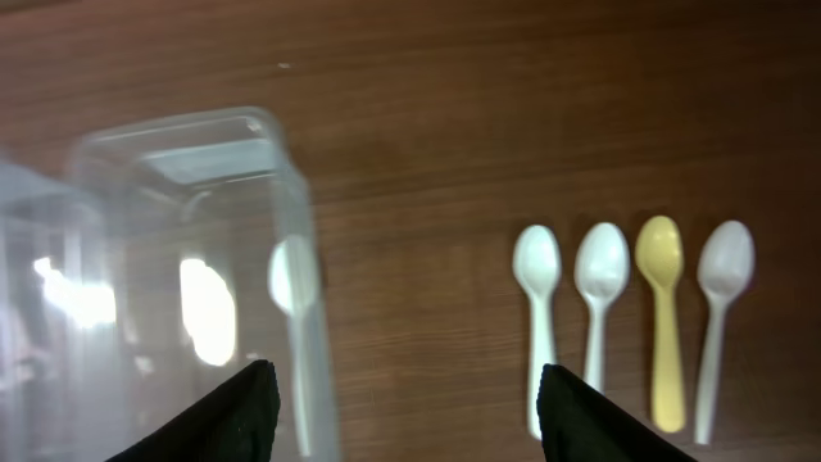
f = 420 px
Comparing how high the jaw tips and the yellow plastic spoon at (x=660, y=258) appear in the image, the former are lower.
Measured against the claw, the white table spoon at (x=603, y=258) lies right.
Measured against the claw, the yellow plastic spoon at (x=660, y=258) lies right.
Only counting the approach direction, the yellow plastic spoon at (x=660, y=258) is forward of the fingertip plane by 20.9 cm.
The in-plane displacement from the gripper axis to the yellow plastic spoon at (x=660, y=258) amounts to 19.3 cm right and 8.1 cm down.
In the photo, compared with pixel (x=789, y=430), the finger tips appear higher.
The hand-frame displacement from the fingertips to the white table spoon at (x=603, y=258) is 14.8 cm right, 8.0 cm down and 20.8 cm forward.
